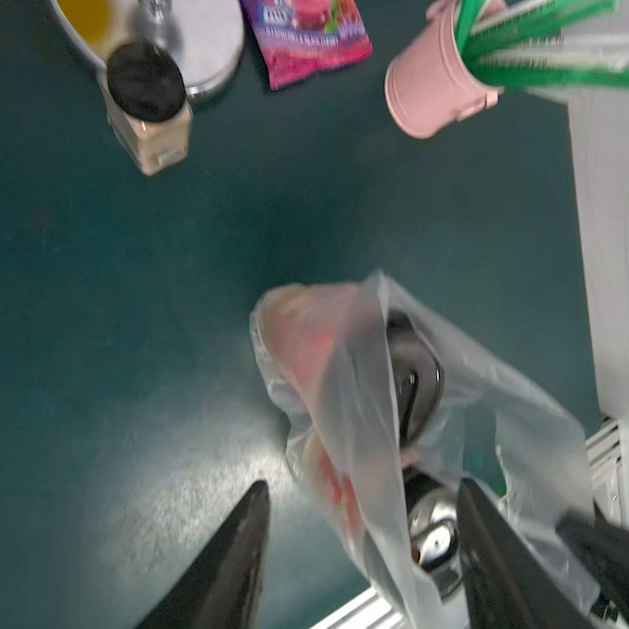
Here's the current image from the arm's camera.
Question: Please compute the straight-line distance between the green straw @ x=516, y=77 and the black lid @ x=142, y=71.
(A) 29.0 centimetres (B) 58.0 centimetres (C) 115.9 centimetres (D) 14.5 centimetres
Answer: A

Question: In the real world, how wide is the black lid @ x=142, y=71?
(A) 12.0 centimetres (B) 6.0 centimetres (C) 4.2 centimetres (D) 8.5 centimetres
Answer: C

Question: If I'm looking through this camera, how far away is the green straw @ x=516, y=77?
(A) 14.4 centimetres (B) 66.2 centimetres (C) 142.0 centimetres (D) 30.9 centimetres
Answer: D

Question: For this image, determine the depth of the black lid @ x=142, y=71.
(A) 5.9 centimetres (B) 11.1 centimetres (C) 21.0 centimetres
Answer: C

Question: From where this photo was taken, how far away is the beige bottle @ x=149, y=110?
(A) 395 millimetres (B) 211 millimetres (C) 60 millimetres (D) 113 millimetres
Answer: B

